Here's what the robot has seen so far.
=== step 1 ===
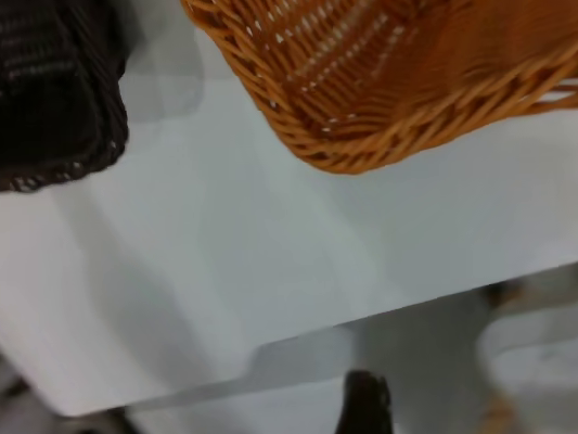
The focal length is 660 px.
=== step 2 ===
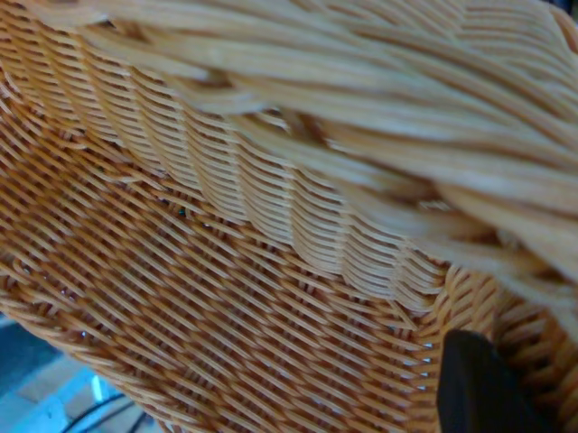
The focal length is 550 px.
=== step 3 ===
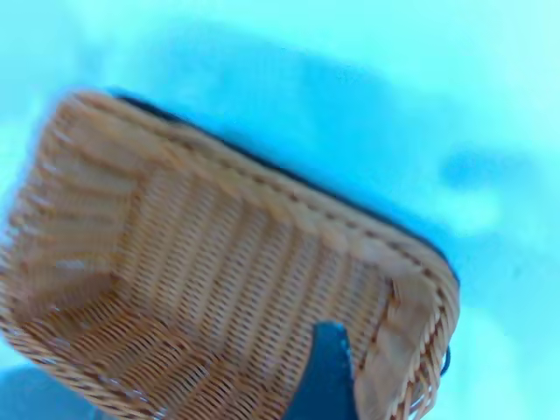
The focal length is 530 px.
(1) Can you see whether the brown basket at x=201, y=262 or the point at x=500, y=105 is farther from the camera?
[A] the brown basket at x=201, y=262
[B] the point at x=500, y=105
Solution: A
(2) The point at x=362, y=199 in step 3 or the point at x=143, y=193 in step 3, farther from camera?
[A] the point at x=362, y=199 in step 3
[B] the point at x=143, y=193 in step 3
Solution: B
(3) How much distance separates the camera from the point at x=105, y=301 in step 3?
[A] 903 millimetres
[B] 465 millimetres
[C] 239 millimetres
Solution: B
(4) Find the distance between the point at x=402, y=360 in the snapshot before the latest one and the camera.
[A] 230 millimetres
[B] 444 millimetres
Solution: A
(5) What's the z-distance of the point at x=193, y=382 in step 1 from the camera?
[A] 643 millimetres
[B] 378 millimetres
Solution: A
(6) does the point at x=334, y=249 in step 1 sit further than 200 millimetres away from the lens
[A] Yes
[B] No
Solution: A
